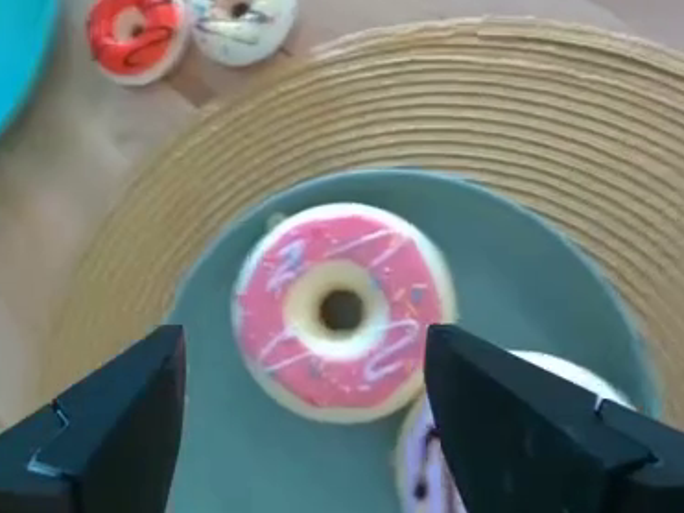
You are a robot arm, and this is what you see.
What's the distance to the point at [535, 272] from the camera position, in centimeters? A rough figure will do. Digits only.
24
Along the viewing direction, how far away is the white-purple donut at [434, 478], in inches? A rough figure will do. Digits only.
8
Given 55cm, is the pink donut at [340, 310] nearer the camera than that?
Yes
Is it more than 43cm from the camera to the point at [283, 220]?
No
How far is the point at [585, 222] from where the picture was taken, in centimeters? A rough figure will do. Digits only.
24
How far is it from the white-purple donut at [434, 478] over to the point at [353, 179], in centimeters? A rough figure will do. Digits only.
11
